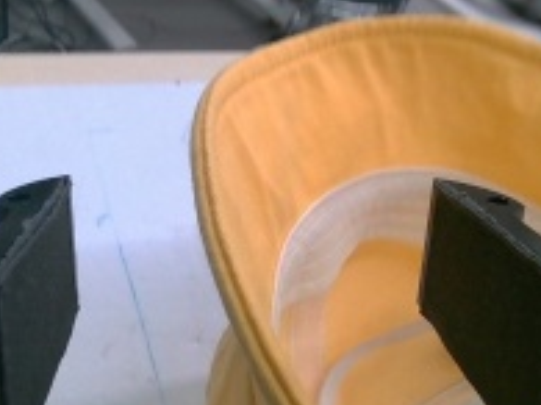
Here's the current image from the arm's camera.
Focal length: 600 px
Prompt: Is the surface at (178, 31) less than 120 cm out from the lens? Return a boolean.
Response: false

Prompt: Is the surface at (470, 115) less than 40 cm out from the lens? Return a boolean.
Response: true

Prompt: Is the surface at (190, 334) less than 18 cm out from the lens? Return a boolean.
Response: false

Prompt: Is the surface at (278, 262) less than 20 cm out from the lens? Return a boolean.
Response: true

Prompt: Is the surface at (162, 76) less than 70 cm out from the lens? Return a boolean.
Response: true

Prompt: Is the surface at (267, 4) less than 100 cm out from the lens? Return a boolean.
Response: false

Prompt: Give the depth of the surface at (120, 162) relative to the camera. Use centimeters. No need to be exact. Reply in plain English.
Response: Close to 31 cm.

